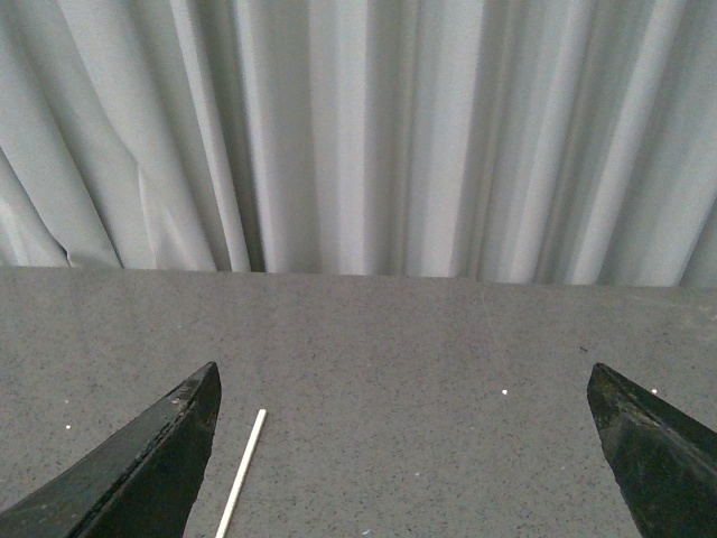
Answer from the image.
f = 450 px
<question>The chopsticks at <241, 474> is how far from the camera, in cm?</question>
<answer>approx. 38.8 centimetres</answer>
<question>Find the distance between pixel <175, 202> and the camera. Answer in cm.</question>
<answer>approx. 64.7 centimetres</answer>
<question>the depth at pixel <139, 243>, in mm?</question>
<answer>approx. 705 millimetres</answer>
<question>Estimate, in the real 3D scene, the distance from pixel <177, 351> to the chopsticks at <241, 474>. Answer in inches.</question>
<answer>approx. 8.1 inches</answer>
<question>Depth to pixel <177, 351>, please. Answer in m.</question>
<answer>approx. 0.536 metres</answer>
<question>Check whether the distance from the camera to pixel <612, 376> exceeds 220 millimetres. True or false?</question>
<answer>false</answer>
